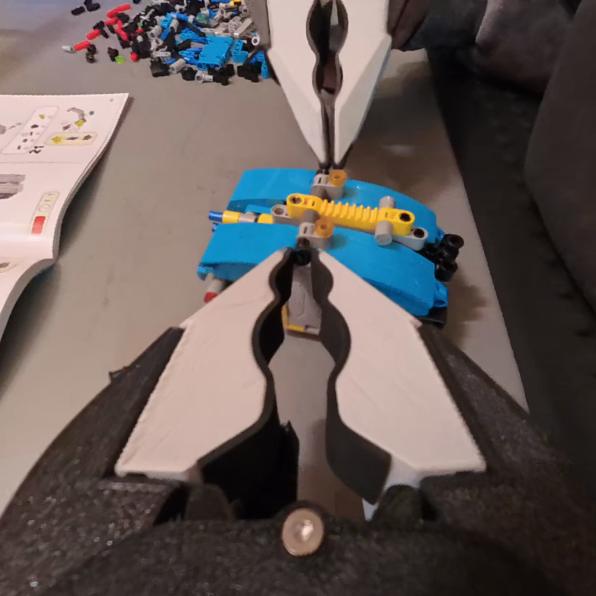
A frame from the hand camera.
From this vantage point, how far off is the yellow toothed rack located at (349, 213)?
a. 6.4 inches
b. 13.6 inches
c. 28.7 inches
a. 6.4 inches
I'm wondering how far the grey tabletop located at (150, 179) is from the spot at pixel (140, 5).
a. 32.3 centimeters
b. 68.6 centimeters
a. 32.3 centimeters
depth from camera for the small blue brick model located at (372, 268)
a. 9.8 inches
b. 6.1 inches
b. 6.1 inches
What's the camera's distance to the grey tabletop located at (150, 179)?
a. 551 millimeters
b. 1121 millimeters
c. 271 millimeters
c. 271 millimeters
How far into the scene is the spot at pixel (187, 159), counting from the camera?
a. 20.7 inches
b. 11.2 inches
b. 11.2 inches
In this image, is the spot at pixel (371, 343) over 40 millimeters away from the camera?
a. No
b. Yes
b. Yes
